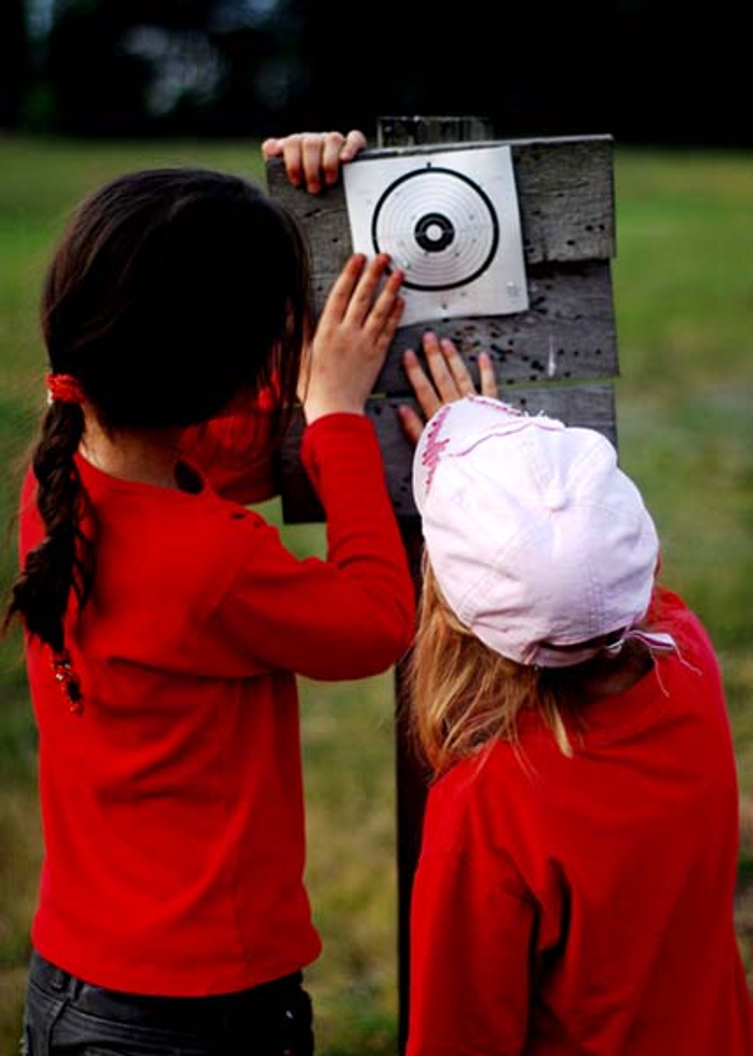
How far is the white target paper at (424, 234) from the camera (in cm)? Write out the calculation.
Endpoints: (420, 149), (439, 321)
True span ≈ 15.7 cm
Span in pixels = √((439 - 420)² + (321 - 149)²) = 173 px
Focal length ≈ 4690 px
Depth = focal length · true span / span in pixels = 4690 · 15.7 / 173 = 425.6 cm
